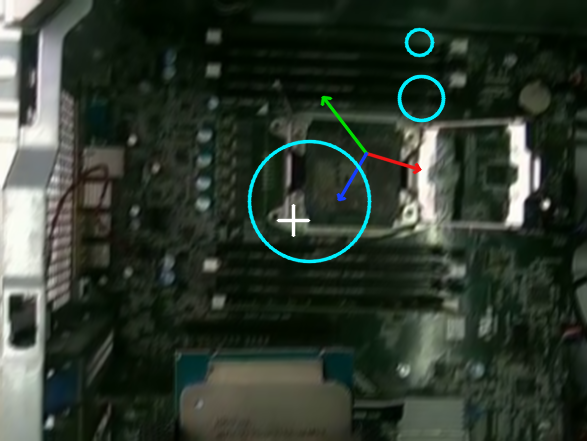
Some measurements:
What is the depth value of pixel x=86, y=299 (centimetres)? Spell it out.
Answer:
Thirty-four centimetres
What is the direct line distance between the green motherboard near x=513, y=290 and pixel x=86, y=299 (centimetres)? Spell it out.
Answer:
Twenty-six centimetres
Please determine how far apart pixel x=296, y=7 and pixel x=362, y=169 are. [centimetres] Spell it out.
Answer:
Ten centimetres
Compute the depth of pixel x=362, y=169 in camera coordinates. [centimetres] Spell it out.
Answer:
Thirty-nine centimetres
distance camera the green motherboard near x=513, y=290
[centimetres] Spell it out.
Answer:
Forty-one centimetres
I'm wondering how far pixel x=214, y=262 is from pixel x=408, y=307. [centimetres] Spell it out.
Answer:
Thirteen centimetres
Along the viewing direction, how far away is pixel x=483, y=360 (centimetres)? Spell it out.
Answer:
Forty centimetres
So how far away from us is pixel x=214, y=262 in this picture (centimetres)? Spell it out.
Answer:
Thirty-six centimetres
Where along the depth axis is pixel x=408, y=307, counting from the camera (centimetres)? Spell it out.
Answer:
Thirty-nine centimetres
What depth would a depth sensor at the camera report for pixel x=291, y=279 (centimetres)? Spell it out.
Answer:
Thirty-eight centimetres
